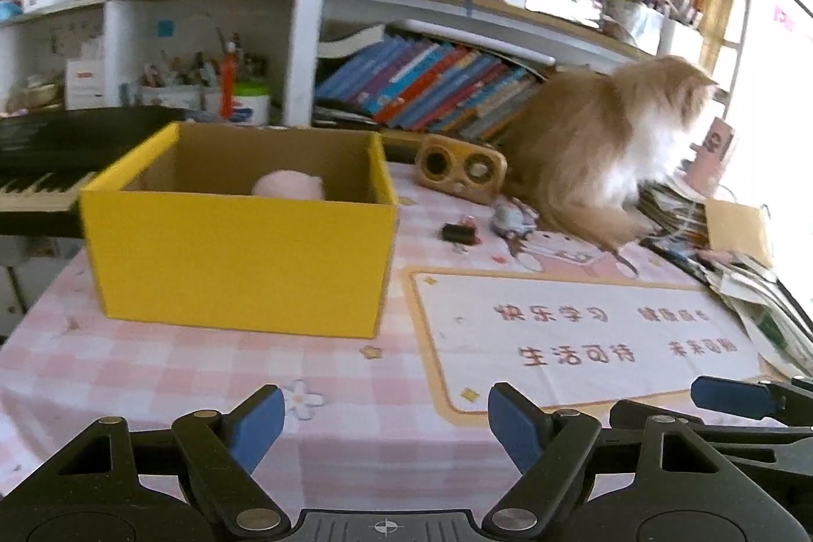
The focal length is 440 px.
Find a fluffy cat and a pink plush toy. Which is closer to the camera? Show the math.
Fluffy cat: at (596, 135), depth ~ 60.5 cm
Pink plush toy: at (291, 184), depth ~ 43.0 cm
Comparison: 43.0 < 60.5
Closer to the camera: pink plush toy
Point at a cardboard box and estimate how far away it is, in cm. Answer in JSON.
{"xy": [183, 248], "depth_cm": 28.6}
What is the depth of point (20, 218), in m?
0.441
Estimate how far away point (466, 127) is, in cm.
84.2
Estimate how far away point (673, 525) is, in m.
0.050
